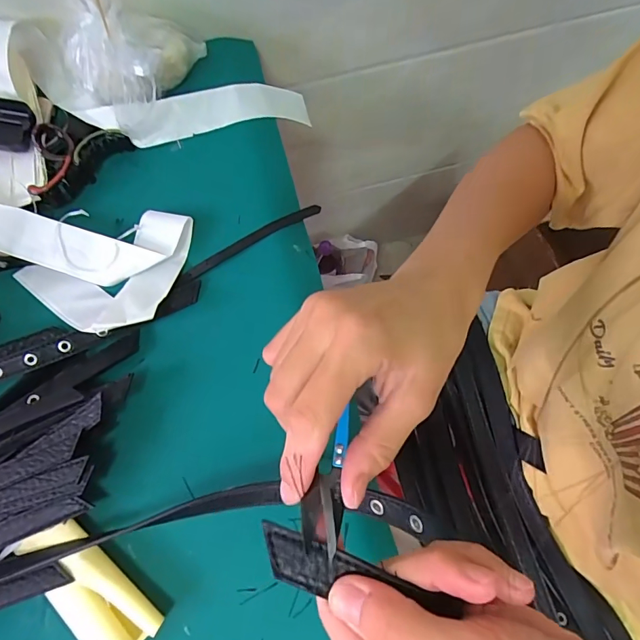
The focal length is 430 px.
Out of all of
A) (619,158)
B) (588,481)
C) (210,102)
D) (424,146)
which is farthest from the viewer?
(424,146)

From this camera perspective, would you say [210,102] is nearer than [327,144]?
Yes

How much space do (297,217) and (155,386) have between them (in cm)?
21.8

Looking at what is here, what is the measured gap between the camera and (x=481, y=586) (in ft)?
0.526

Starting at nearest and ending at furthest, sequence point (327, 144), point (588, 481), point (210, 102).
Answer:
point (588, 481), point (210, 102), point (327, 144)

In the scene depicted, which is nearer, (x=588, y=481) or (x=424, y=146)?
(x=588, y=481)

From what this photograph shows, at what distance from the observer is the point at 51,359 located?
35.9 cm

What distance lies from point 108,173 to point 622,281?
47.1cm

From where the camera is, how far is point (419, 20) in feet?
1.892

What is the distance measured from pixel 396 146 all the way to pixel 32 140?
25.09 inches

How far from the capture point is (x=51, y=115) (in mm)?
466

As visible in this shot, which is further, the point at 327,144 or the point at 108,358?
the point at 327,144

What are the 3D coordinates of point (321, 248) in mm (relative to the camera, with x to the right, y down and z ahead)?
(-1, -171, 1022)

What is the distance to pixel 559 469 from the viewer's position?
37.3cm

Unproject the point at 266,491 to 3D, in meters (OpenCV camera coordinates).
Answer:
(-0.040, 0.122, 0.308)

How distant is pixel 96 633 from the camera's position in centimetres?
30.6

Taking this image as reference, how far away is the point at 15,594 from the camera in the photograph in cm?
30.8

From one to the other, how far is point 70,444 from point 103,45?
1.235ft

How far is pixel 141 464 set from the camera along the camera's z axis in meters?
0.361

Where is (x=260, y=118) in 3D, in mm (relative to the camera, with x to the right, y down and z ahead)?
(-69, -228, 479)

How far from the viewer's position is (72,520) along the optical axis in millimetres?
325

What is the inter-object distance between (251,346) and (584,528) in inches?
12.41
